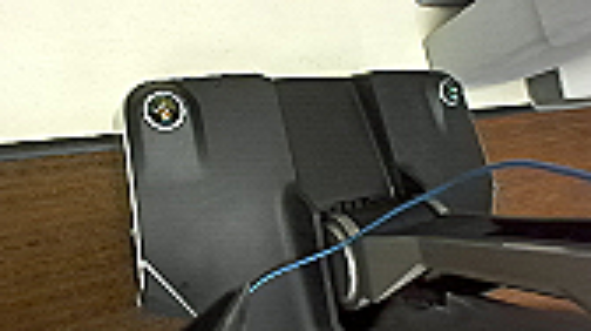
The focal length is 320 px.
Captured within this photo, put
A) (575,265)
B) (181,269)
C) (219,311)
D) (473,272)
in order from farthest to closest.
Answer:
1. (181,269)
2. (473,272)
3. (575,265)
4. (219,311)

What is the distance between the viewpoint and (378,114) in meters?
0.576

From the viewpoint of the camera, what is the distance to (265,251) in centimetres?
43.9

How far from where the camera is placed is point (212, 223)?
43.3cm

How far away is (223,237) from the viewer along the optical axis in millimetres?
432

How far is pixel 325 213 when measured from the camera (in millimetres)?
440

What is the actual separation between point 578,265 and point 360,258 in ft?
0.667

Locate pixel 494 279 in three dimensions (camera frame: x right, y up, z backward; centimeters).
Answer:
(16.3, -9.4, -26.2)

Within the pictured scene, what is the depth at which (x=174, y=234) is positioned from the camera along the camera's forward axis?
417 mm

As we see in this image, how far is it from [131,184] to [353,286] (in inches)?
12.04

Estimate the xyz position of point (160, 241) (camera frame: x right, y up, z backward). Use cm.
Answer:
(-17.4, -9.7, -41.1)

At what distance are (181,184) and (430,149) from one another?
0.439m

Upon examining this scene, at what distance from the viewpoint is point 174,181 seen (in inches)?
16.98

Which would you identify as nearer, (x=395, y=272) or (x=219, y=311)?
(x=219, y=311)

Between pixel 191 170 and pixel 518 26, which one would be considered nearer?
pixel 191 170

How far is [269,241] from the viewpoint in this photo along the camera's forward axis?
44.4 cm

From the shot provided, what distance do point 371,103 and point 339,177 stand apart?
0.517 feet

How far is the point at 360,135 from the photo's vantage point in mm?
584

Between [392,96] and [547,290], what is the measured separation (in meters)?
0.421

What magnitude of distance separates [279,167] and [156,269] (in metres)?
0.212

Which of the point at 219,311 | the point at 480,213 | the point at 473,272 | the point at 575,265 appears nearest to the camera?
the point at 219,311

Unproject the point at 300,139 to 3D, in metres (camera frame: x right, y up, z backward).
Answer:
(0.009, 0.045, -0.540)

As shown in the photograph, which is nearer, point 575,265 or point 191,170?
point 575,265
